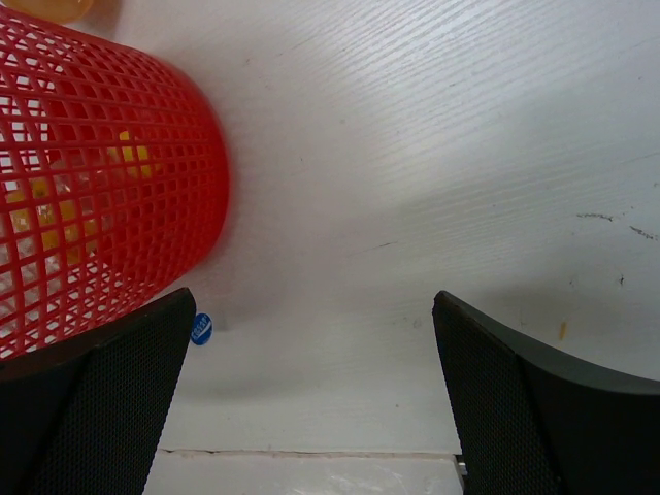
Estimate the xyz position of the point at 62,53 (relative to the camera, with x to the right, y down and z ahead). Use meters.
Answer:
(-0.132, -0.099, 0.196)

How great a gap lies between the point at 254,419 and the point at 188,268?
150 millimetres

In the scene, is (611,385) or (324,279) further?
(324,279)

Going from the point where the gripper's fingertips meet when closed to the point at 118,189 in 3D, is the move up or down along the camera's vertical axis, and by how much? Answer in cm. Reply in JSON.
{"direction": "up", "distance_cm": 5.0}

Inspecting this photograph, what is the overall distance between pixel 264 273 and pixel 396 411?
13.9 cm

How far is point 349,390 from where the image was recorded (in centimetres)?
30.1

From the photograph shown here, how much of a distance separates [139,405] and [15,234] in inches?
4.44

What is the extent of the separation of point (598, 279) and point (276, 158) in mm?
204

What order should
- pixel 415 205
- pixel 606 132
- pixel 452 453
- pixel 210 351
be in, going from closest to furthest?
pixel 606 132 → pixel 415 205 → pixel 452 453 → pixel 210 351

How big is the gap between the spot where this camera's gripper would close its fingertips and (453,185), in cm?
12.3

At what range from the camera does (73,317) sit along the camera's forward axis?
20.8cm

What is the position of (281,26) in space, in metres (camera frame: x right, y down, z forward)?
(-0.030, -0.140, 0.246)

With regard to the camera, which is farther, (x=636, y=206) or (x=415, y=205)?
(x=415, y=205)

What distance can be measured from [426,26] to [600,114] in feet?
0.320

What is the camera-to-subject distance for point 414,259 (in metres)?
0.251

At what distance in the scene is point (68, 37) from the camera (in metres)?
0.207

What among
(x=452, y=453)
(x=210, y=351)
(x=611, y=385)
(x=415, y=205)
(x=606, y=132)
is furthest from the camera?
(x=210, y=351)

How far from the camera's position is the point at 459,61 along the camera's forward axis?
0.210m

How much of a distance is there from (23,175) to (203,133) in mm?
123

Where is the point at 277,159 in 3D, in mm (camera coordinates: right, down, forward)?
(-35, -64, 273)

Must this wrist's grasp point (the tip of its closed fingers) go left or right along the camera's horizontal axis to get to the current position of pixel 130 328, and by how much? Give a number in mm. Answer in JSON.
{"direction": "left", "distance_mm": 46}

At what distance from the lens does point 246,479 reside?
0.376 m

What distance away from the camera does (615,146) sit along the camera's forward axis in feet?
0.629

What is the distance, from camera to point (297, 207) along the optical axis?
0.908 ft

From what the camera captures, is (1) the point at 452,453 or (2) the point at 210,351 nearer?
(1) the point at 452,453

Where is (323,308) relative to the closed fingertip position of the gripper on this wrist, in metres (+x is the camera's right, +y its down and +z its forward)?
(0.001, 0.023, 0.141)

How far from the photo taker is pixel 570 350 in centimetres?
22.6
